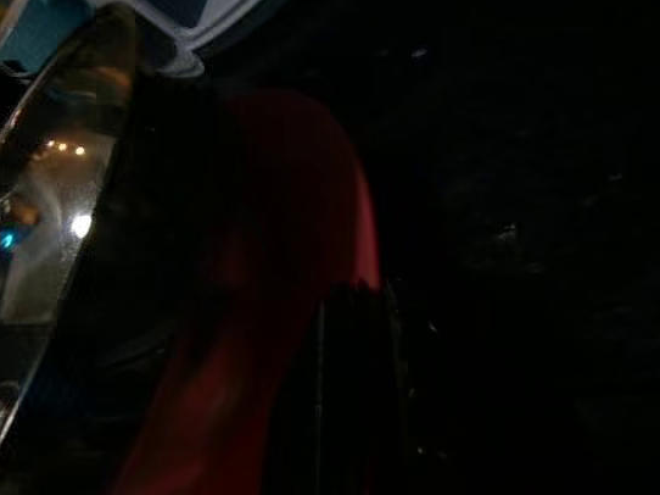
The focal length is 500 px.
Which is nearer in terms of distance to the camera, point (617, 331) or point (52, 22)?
point (617, 331)

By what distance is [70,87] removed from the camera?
20.2cm

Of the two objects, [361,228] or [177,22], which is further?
[177,22]

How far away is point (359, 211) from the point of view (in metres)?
0.13

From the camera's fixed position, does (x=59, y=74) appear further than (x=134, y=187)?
Yes

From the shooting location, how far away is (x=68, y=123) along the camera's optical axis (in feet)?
0.70

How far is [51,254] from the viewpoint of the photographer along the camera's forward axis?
22.6 centimetres

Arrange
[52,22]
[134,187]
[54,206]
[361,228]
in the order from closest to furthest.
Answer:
1. [134,187]
2. [361,228]
3. [54,206]
4. [52,22]

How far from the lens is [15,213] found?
233 mm

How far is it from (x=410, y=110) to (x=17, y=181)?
0.18m

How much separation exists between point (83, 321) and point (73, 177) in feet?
0.54

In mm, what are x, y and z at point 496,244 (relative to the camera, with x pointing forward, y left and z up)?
(131, -44, 1)

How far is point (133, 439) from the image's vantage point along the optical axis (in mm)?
89

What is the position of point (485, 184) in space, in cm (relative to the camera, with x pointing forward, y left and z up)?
(14.0, -4.4, 1.8)

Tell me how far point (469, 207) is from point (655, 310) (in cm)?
5.4

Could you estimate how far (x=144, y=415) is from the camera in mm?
89

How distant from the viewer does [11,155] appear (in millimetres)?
221

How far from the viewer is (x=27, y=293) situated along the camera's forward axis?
224 mm

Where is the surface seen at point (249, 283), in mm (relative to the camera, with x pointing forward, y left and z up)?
(112, 18, -8)

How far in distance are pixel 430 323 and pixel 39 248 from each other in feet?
0.69

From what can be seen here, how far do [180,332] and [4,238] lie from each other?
0.19 metres

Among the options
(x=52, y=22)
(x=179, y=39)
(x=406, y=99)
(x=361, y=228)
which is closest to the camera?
(x=361, y=228)

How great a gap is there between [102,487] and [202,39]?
0.25m
